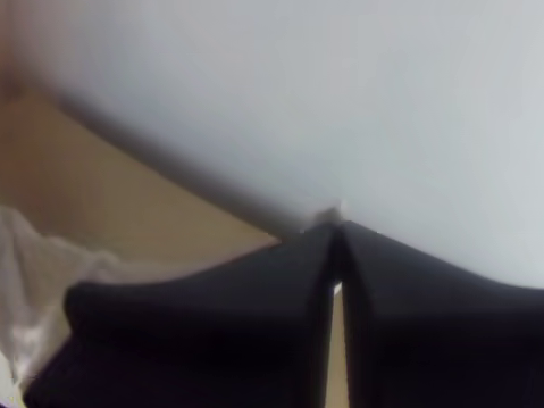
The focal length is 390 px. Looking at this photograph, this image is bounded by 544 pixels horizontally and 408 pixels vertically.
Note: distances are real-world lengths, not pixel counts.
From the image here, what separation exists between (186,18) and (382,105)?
337 millimetres

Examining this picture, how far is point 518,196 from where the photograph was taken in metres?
0.50

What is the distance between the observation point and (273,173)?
691mm

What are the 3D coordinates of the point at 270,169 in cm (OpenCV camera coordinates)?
(-0.2, -6.0, 68.9)

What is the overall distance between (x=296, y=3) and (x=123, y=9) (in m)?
0.35

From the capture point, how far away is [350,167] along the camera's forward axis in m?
0.61

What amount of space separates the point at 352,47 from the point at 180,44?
299mm

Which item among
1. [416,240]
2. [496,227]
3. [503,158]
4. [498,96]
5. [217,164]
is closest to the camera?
[498,96]

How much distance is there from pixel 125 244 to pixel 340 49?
0.42 meters

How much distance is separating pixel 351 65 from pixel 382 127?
0.336 feet

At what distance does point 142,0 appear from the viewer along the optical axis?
1.908 ft

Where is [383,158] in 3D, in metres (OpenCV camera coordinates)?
(0.167, -0.067, 0.569)

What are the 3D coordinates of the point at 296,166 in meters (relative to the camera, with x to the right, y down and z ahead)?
(0.042, -0.063, 0.655)

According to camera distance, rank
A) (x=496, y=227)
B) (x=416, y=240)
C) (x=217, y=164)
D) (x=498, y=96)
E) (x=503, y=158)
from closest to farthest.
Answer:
(x=498, y=96)
(x=503, y=158)
(x=496, y=227)
(x=416, y=240)
(x=217, y=164)

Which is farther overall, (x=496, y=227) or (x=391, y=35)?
(x=496, y=227)

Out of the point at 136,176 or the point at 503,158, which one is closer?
the point at 503,158

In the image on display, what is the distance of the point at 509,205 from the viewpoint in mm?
520

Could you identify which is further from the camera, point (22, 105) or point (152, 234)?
point (22, 105)

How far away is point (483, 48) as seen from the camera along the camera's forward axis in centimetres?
39.5

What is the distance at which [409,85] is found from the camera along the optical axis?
0.47 metres

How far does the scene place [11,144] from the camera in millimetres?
631

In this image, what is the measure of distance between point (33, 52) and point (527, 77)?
3.606ft

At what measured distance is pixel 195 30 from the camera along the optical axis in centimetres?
57.0
